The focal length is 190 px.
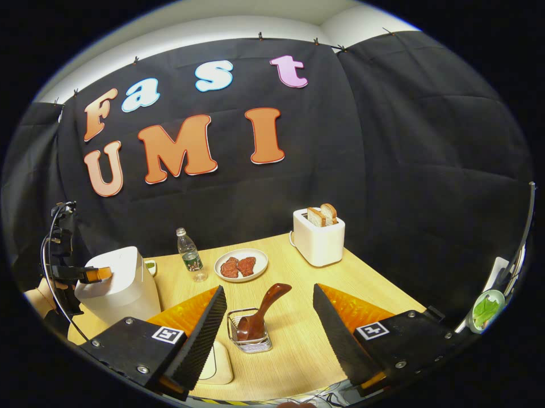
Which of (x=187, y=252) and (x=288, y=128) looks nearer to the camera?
(x=187, y=252)

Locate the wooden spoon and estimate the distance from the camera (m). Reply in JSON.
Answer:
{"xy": [274, 294], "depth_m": 0.258}

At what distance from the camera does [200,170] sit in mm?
743

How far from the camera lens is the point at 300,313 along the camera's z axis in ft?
1.169

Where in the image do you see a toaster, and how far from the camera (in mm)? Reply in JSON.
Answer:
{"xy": [319, 241], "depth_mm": 497}

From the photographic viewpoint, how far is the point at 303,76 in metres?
0.724

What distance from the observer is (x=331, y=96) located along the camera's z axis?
0.782m

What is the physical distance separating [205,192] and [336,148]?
685 millimetres

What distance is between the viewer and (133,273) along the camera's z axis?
30.0 centimetres

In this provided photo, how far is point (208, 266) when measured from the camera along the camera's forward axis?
628 mm

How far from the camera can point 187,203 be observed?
766 mm

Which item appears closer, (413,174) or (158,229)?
(413,174)

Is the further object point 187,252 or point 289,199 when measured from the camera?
point 289,199

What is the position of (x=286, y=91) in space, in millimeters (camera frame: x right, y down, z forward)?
(75, -626, 734)

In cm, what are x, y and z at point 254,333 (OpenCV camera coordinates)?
(-3.2, 27.4, 25.8)

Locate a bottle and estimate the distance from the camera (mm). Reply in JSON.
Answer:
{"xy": [190, 255], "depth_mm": 505}

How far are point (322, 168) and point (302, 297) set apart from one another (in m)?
0.676

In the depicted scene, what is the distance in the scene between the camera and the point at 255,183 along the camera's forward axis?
0.817 m

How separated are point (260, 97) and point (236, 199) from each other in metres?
0.559

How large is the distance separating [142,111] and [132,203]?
1.695 feet

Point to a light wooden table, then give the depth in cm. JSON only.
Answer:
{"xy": [298, 266], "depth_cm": 55.9}

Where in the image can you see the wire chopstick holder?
[255,347]
